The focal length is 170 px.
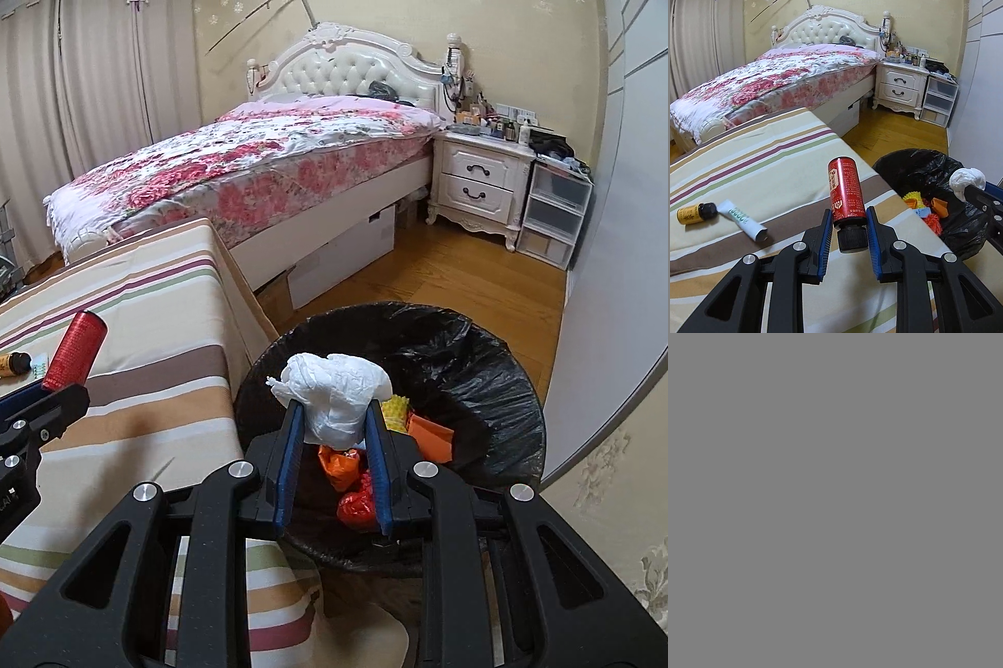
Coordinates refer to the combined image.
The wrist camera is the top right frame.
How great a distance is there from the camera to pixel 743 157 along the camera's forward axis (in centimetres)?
25.5

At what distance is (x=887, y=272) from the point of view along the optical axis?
60 millimetres

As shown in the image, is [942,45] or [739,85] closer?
[739,85]

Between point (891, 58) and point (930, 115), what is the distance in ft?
2.47

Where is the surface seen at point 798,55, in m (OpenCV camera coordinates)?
(-0.438, -1.208, 1.515)

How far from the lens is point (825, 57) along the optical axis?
119.1 centimetres

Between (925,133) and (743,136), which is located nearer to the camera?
(743,136)

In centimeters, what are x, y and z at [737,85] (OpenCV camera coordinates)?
(-49.1, -39.6, 65.5)

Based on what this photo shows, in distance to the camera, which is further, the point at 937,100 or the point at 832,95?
the point at 937,100

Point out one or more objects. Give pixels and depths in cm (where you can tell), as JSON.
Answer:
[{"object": "white tube", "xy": [744, 220], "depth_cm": 15.5}, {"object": "white nightstand", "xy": [902, 86], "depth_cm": 147.6}, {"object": "striped worktop", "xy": [759, 166], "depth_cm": 23.7}, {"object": "yellow bottle", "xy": [694, 213]}, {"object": "red bottle", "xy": [846, 193], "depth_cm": 11.3}, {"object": "bed", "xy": [792, 81], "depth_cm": 69.1}]

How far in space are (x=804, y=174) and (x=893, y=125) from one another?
1.49 metres

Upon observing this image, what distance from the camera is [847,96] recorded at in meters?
1.20

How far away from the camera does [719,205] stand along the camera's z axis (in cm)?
18.5

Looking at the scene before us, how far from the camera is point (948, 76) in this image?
3.981 feet

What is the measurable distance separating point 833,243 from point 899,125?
5.249 feet

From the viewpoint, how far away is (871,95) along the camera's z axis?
1692mm

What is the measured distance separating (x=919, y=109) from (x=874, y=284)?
1.79 meters

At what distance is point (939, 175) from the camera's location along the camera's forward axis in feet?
1.13
